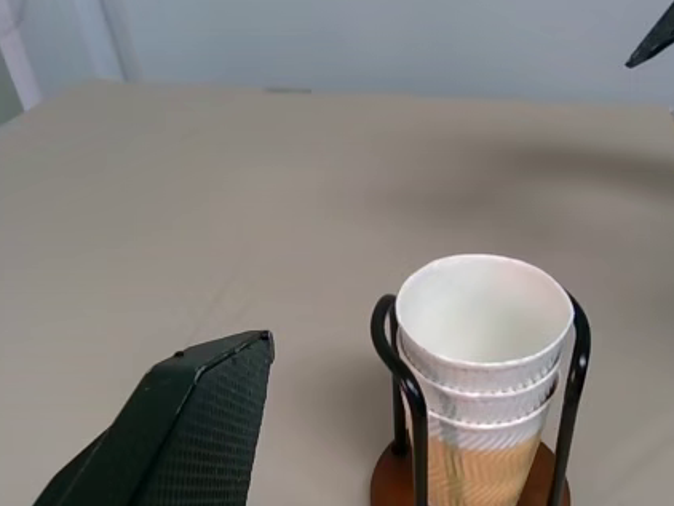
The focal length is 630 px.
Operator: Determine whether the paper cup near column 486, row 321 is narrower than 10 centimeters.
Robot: yes
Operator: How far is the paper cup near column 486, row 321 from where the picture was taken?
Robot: ~11.4 inches
